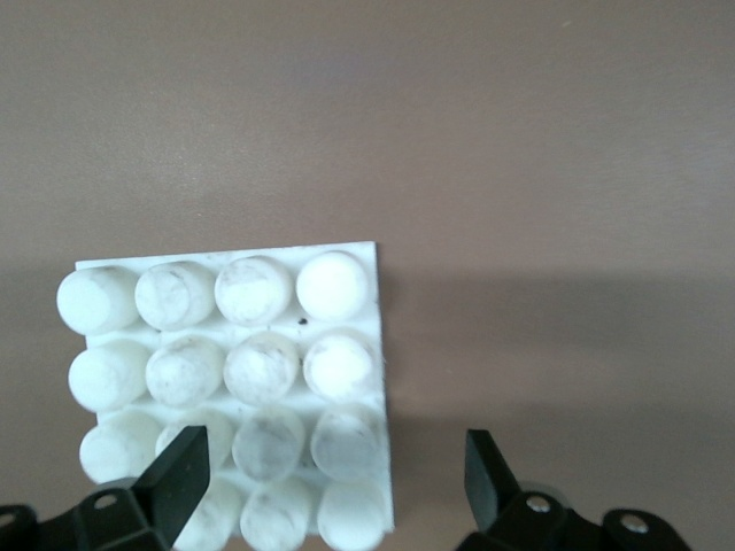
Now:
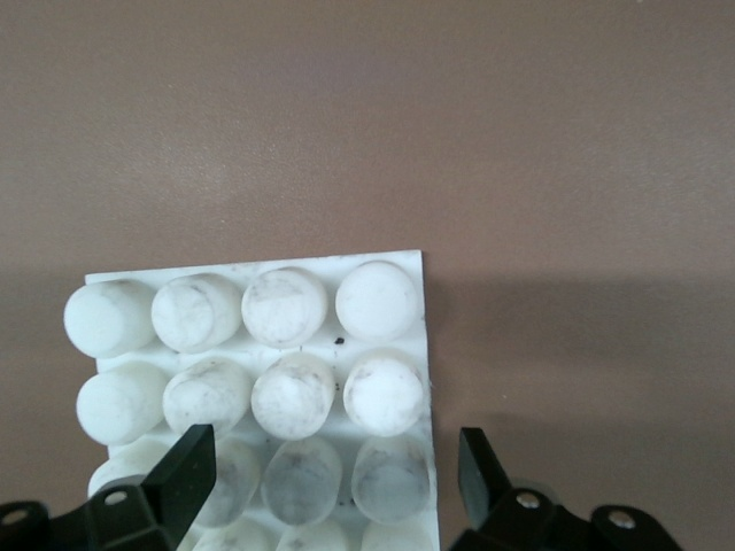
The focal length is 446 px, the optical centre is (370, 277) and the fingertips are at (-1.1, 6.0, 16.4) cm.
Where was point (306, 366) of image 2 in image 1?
[271, 343]
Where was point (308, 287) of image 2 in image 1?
[272, 273]
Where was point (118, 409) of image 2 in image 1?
[106, 380]
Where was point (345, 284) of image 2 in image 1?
[304, 271]
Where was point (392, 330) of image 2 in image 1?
[345, 311]
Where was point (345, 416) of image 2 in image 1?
[306, 386]
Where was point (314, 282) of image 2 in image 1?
[278, 269]
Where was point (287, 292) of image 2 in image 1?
[254, 277]
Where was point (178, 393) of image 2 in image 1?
[159, 365]
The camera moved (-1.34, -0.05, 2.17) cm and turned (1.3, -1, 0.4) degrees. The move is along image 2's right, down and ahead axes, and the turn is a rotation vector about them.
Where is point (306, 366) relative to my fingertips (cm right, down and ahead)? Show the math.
In image 1: (271, 343)
Lens distortion: small
Without the rotation = (271, 343) rotated by (-1.3, 1, -0.4) degrees = (279, 354)
Shift in x = 279 - 306 = -27 px
Pixels from centre = 279 - 370 = -91 px
Depth = (focal length × move right - pixels from centre × move ahead) / shift = (446 × (-1.34) - (-91) × 2.17) / (-27) = (-597.64 - (-197.47)) / (-27) = -400.17 / (-27) = 14.8 cm
Right of the camera = (x - centre x) × depth / focal length = (306 - 370) × 14.8 / 446 = -2.1 cm
Down from the camera = (y - centre y) × depth / focal length = (366 - 277) × 14.8 / 446 = 3.0 cm
From the fingertips = (right, down, depth) - fingertips = (-2.1, 3.0, 14.8) - (-1.1, 6.0, 16.4) = (-1.0, -3.0, -1.6) cm
Is that point where the fingertips would close? no
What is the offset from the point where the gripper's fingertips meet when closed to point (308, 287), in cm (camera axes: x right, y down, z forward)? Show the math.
In image 1: (272, 273)
Lens distortion: small
Without the rotation = (272, 273) rotated by (-1.3, 1, -0.4) degrees = (280, 284)
Shift in x = 280 - 308 = -28 px
Pixels from centre = 280 - 370 = -90 px
Depth = (focal length × move right - pixels from centre × move ahead) / shift = (446 × (-1.34) - (-90) × 2.17) / (-28) = (-597.64 - (-195.3)) / (-28) = -402.34 / (-28) = 14.4 cm
Right of the camera = (x - centre x) × depth / focal length = (308 - 370) × 14.4 / 446 = -2.0 cm
Down from the camera = (y - centre y) × depth / focal length = (287 - 277) × 14.4 / 446 = 0.3 cm
From the fingertips = (right, down, depth) - fingertips = (-2.0, 0.3, 14.4) - (-1.1, 6.0, 16.4) = (-0.9, -5.7, -2.0) cm
Is that point where the fingertips would close? no
